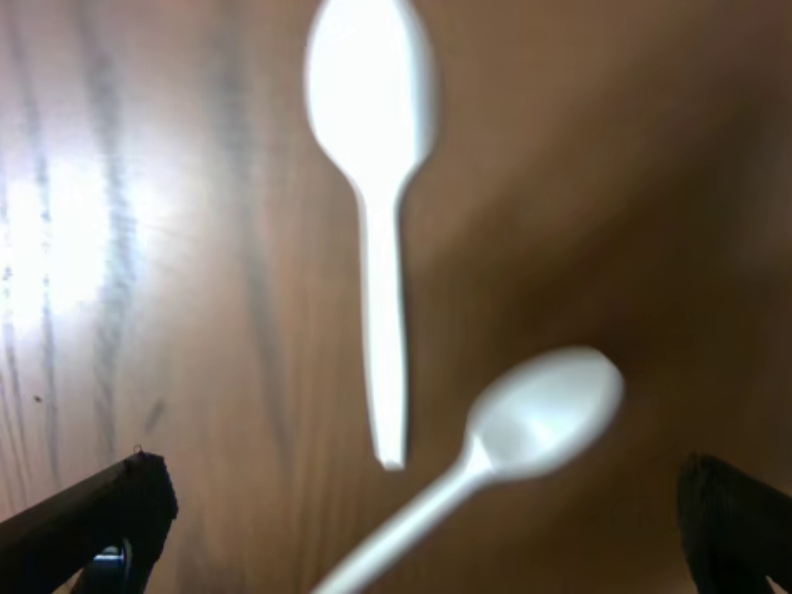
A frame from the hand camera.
### How long is a straight line from the fingertips to the spoon seen at (x=541, y=412)?
[a] 12.2 cm
[b] 7.0 cm
a

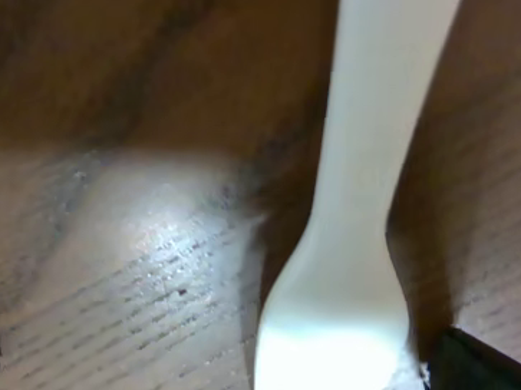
### How long is a straight line from the fingertips to the fork?
[a] 5.2 cm
[b] 9.6 cm
[c] 1.5 cm
[d] 2.8 cm
d

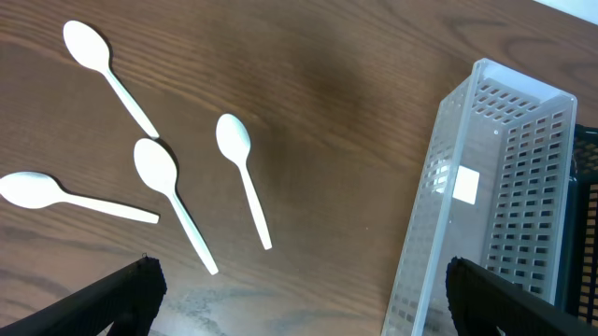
### How long is a straight line from the fingertips to the white perforated container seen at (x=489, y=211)?
[a] 20.6 cm
[b] 10.9 cm
[c] 5.7 cm
[d] 38.9 cm
d

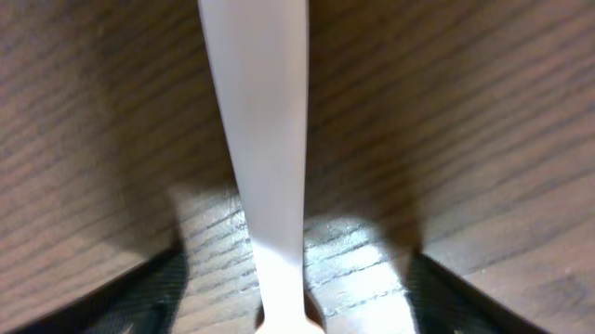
### How long is a straight line from the fingertips to the spoon?
[a] 4.2 cm
[b] 12.3 cm
[c] 21.3 cm
[d] 7.2 cm
d

